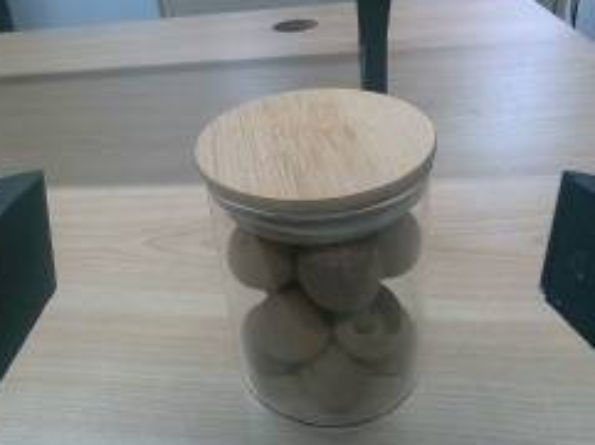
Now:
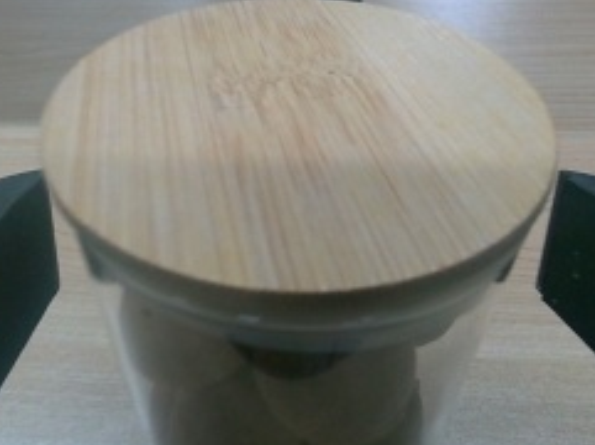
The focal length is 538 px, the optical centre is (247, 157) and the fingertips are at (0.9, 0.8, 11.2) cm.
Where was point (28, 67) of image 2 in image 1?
[141, 148]
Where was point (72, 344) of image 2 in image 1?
[184, 316]
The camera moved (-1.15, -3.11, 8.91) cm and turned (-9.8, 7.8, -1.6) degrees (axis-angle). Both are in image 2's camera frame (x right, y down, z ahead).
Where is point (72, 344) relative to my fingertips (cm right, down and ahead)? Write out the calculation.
In image 1: (184, 316)
Lens distortion: small
Without the rotation = (184, 316) rotated by (9.8, -7.8, 1.6) degrees = (108, 220)
Shift in y = 220 - 344 = -124 px
Pixels from centre = 220 - 157 = 63 px
Depth = (focal length * move down - pixels from centre * move ahead) / shift = (538 * (-3.11) - 63 * 8.91) / (-124) = (-1673.18 - 561.33) / (-124) = -2234.51 / (-124) = 18.0 cm
Right of the camera = (x - centre x) * depth / focal length = (72 - 247) * 18.0 / 538 = -5.9 cm
Down from the camera = (y - centre y) * depth / focal length = (344 - 157) * 18.0 / 538 = 6.3 cm
From the fingertips = (right, down, depth) - fingertips = (-5.9, 6.3, 18.0) - (0.9, 0.8, 11.2) = (-6.8, 5.5, 6.8) cm
Between the fingers? no
